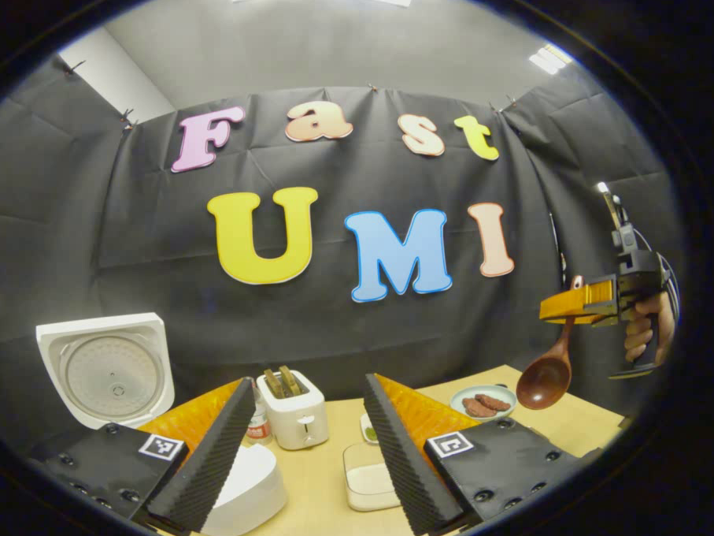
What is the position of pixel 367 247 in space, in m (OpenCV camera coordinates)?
(0.034, -0.073, 0.802)

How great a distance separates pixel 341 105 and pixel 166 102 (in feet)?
6.553

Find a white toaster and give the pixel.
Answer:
(294, 411)

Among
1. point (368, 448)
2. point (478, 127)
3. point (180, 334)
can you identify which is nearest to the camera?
point (368, 448)

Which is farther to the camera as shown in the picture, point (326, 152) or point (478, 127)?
point (478, 127)

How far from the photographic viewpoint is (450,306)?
2.733 feet

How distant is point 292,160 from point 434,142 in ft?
1.900

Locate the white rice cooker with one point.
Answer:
(246,489)

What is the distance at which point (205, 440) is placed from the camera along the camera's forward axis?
64 millimetres

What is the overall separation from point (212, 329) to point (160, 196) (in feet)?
1.876

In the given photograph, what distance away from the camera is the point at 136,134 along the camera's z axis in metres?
0.628

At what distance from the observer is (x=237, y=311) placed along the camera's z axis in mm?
701

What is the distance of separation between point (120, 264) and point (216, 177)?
50.2 centimetres

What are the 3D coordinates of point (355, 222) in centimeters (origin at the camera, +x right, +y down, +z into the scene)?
(-0.2, -16.5, 79.8)

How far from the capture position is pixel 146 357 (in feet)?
1.026

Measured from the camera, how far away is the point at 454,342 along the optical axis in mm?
837

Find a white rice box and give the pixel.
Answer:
(368, 478)

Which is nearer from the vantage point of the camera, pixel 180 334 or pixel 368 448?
pixel 368 448

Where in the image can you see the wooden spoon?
[545, 380]

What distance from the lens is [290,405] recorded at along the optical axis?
47.6 centimetres

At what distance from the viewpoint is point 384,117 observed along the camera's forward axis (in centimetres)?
84.7

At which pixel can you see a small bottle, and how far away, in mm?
[258, 426], 472 mm
